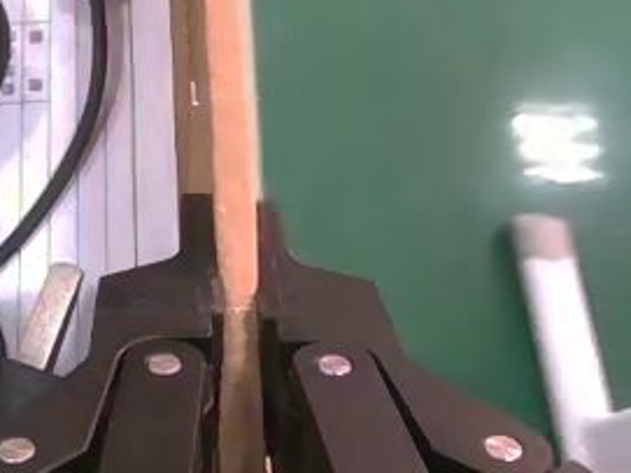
Find the distance between the spot at [534, 336] and the camera. 105.2 centimetres
distance camera the spot at [338, 138] 106.0 centimetres
Camera distance of the spot at [336, 33]? 109.8 centimetres
Range to the spot at [594, 318]? 110.8 centimetres
Depth estimate for the spot at [499, 57], please. 116.6 centimetres
The spot at [310, 180] — depth? 103.4 centimetres
Is the spot at [378, 5] at less than 240 centimetres from the camera? Write 1 for yes and 0 for no. 1
If I drew a straight line from the spot at [336, 33] to the spot at [338, 138], how long would it be? 12.2 centimetres
